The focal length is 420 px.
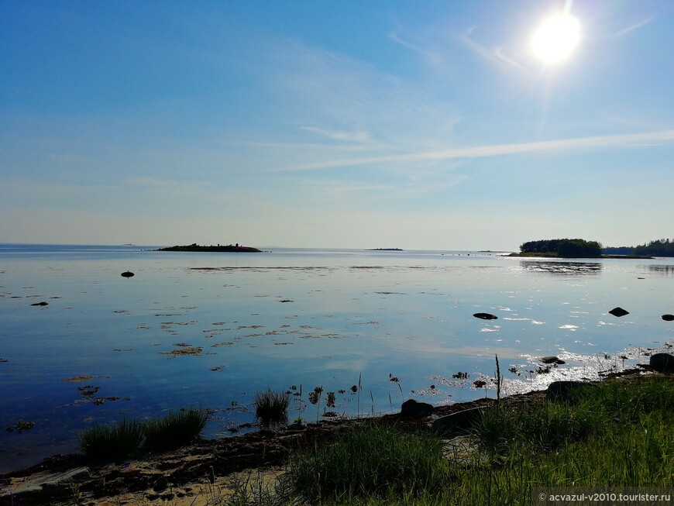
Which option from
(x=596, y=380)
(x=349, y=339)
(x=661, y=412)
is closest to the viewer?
(x=661, y=412)

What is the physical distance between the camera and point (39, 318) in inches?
1156

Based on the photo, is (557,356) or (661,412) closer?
(661,412)

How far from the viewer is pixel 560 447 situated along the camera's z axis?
823 centimetres

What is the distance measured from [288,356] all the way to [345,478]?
44.9ft

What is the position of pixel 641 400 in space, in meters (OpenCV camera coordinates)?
(7.70, 3.73, 10.66)

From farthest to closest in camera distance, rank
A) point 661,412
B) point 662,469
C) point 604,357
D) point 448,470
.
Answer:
point 604,357, point 661,412, point 448,470, point 662,469

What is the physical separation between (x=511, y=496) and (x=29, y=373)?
744 inches

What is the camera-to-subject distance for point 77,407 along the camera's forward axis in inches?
533

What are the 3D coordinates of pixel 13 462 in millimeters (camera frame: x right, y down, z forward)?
(-7605, 4936, 9906)

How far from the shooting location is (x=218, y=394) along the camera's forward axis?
1511 cm

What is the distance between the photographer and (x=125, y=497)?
27.2 ft

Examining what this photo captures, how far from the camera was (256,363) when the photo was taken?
19.4 metres

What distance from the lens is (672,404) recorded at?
10570 millimetres

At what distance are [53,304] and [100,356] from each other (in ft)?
65.2

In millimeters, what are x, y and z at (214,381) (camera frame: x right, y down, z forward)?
(-4827, 5056, 16562)

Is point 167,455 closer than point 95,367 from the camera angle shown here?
Yes

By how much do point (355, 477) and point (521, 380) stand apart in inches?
497

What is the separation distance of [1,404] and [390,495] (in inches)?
537

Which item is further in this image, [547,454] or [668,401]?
[668,401]

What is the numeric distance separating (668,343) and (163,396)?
27.1m

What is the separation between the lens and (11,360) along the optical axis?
1897 centimetres

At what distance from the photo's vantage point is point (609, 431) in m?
8.22
